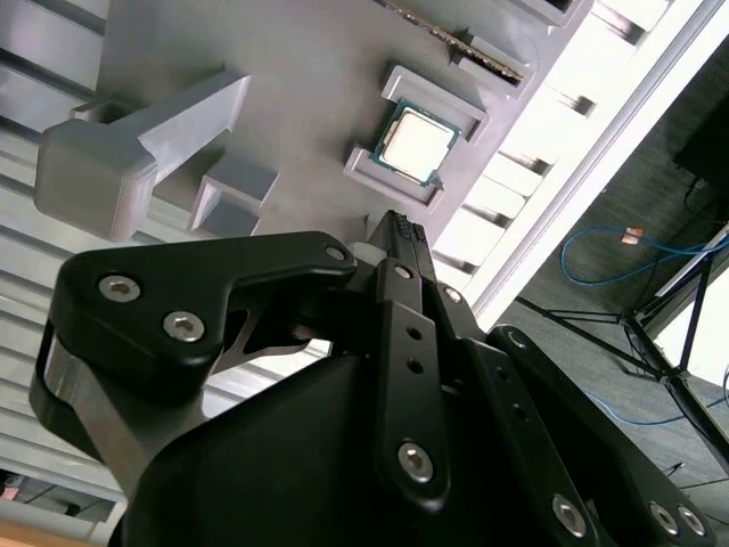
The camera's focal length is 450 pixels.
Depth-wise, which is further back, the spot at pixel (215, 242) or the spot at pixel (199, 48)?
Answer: the spot at pixel (199, 48)
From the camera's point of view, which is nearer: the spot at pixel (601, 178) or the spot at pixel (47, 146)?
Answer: the spot at pixel (47, 146)
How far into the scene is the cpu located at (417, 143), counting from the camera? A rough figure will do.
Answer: 10 inches
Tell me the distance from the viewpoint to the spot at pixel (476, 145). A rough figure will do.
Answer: 10 inches
